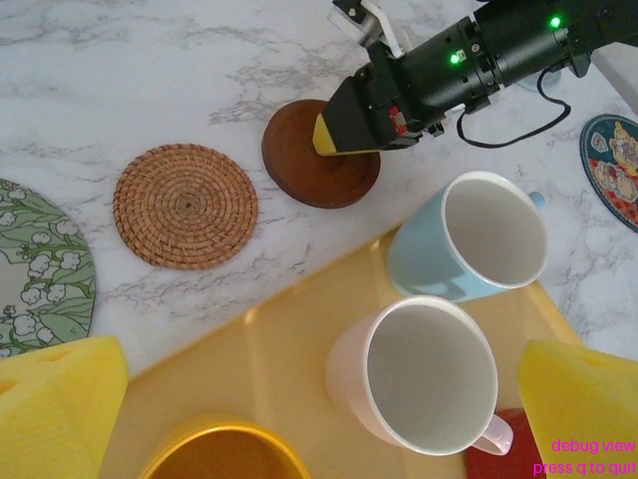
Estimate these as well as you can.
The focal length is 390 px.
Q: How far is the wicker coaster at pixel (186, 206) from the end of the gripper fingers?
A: 236 mm.
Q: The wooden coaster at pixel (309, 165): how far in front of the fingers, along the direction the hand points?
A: 259 mm.
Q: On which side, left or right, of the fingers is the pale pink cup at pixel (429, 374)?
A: Right.
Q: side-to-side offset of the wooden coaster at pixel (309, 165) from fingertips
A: 13 mm to the left.
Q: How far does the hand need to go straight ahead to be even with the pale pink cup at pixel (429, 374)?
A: 114 mm.
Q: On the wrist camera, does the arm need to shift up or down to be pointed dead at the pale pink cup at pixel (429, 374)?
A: Down.
